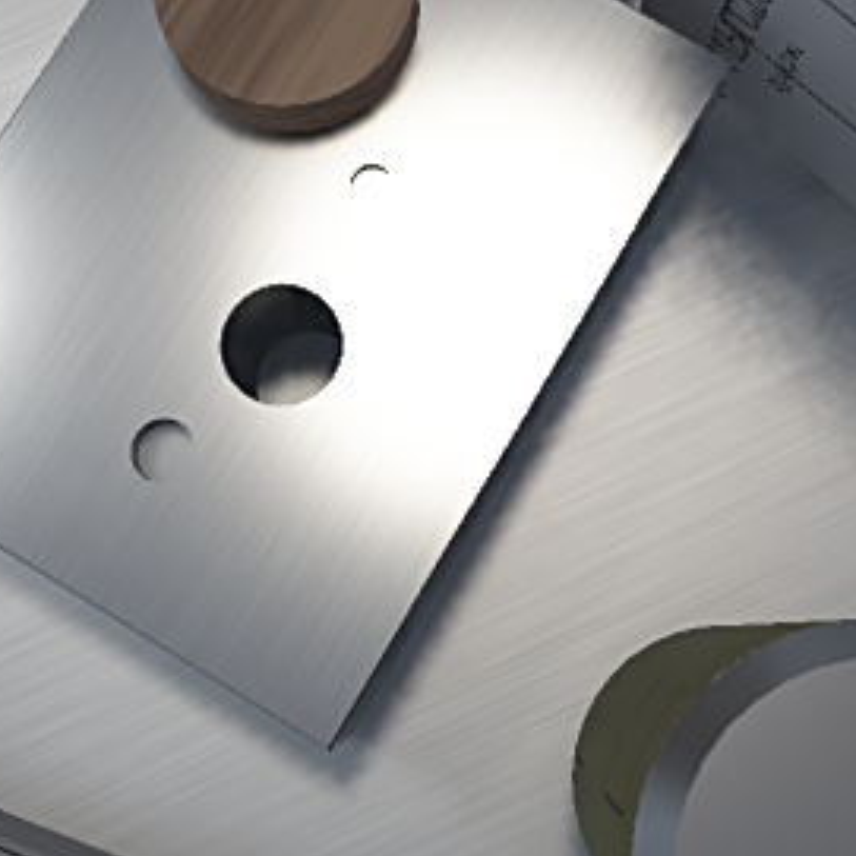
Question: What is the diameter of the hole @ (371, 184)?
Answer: around 0.7 centimetres

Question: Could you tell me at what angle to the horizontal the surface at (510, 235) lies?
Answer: around 0°

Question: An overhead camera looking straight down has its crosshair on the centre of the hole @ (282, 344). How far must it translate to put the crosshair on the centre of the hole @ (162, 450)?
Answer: around 2.5 centimetres

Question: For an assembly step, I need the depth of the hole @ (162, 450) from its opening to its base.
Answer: around 0.6 centimetres

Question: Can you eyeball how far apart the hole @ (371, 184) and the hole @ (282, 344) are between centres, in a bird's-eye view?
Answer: around 3.0 centimetres

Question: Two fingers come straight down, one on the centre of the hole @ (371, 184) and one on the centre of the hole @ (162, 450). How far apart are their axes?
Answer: around 5.4 centimetres

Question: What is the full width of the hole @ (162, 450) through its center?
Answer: around 1.0 centimetres

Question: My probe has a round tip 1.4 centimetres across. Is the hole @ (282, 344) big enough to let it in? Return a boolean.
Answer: true

